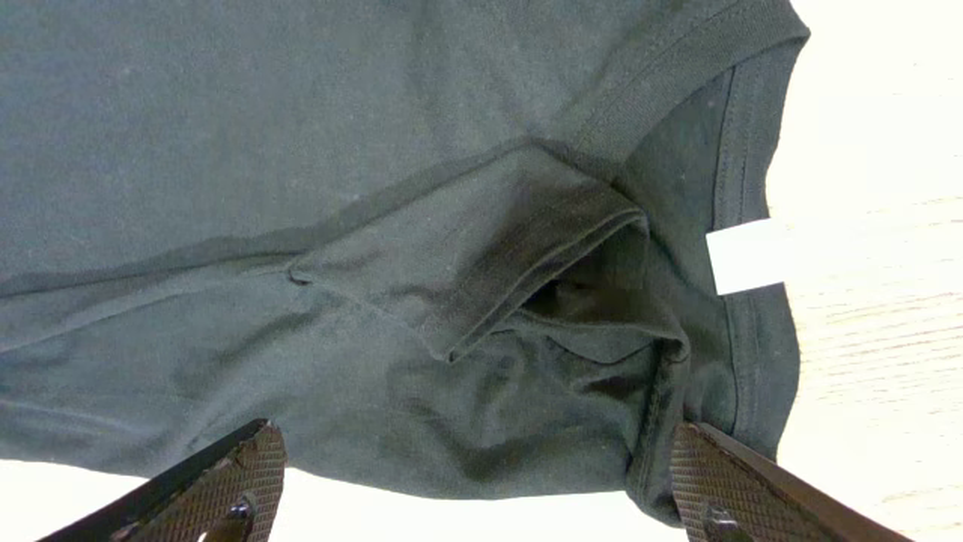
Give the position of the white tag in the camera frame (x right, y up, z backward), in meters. (0.119, 0.007, -0.212)
